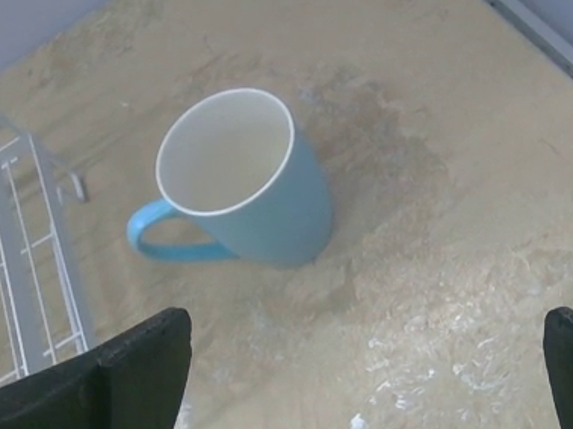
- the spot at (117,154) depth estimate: 522 millimetres
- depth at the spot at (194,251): 384 millimetres
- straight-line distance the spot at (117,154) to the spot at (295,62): 167 millimetres
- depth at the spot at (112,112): 549 millimetres
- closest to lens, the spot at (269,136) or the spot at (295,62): the spot at (269,136)
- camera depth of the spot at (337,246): 400 millimetres
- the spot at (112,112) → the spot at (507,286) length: 373 millimetres
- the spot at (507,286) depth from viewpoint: 343 millimetres
